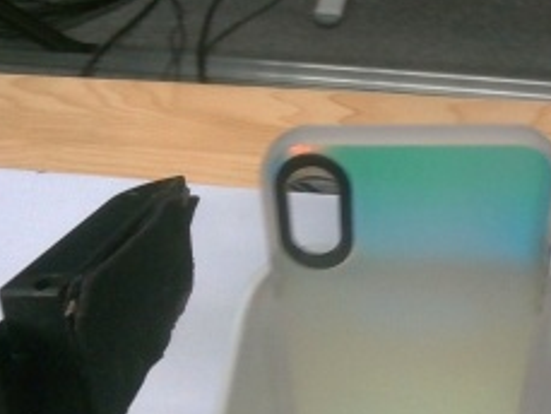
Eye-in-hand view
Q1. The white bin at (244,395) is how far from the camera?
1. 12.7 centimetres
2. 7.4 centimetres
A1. 1. 12.7 centimetres

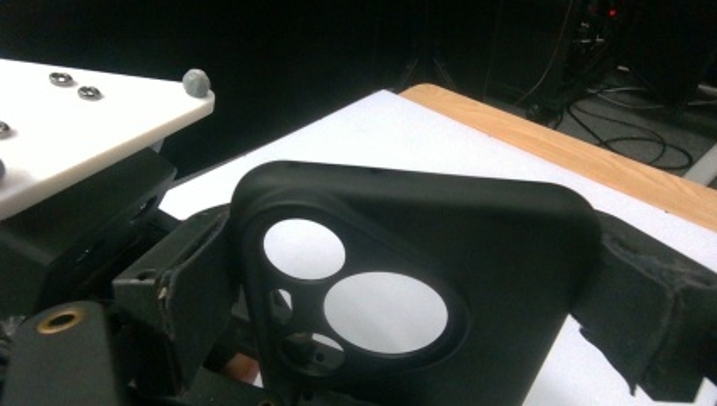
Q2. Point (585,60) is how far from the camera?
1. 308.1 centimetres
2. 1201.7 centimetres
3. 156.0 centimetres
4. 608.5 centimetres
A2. 3. 156.0 centimetres

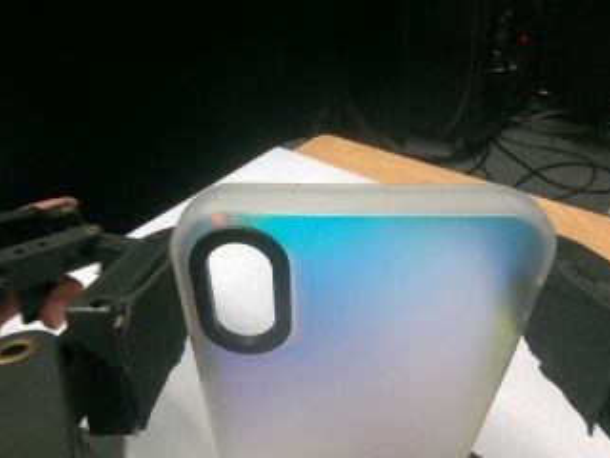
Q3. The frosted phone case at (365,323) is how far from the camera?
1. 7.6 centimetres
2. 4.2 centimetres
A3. 1. 7.6 centimetres

